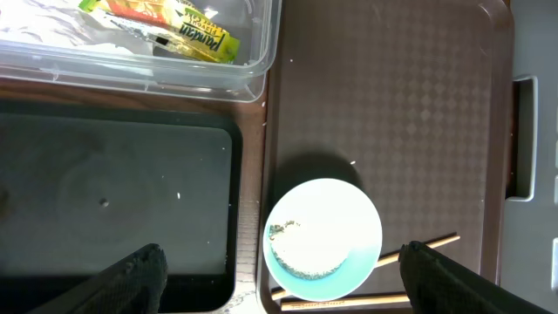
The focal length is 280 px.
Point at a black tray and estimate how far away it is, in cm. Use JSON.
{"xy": [200, 283], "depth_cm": 29.9}
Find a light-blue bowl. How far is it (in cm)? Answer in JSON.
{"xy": [323, 197], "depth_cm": 30.6}
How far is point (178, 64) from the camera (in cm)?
20.2
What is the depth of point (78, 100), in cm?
27.6
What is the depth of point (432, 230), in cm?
34.6
